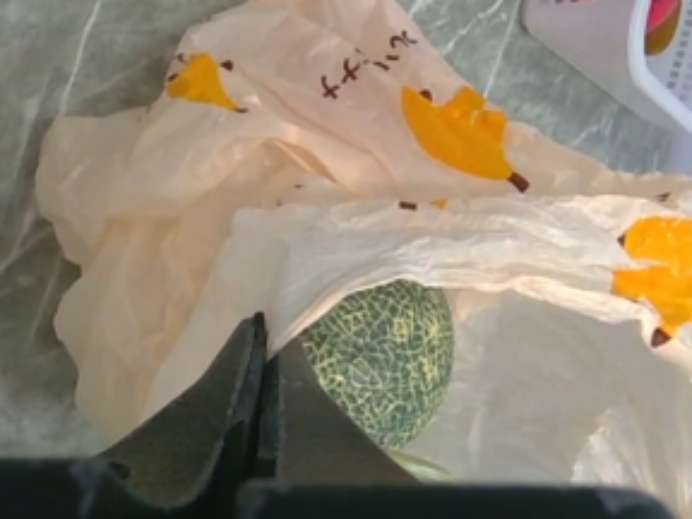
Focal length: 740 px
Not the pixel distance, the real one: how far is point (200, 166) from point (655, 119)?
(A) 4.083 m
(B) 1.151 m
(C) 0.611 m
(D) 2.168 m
(C)

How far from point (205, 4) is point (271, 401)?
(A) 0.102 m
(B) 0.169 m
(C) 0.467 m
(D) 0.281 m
(D)

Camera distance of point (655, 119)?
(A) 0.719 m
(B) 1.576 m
(A)

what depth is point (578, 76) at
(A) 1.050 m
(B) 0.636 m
(B)

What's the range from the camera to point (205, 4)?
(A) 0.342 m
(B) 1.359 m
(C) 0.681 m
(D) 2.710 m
(A)

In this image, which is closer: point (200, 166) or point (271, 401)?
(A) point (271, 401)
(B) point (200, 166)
(A)

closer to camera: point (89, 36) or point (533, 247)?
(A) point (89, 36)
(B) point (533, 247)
(B)

